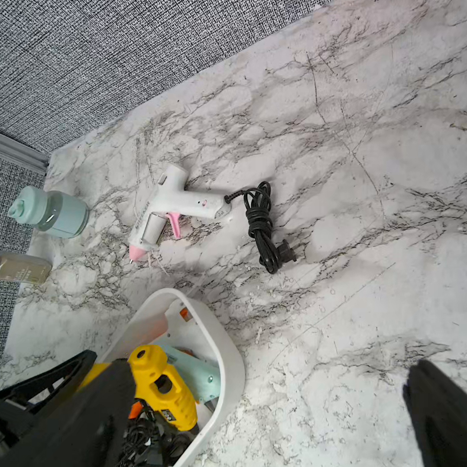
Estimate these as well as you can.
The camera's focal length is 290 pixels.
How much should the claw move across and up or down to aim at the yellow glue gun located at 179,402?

left 3.6 inches, then down 7.8 inches

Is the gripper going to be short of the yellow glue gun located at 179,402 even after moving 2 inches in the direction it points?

yes

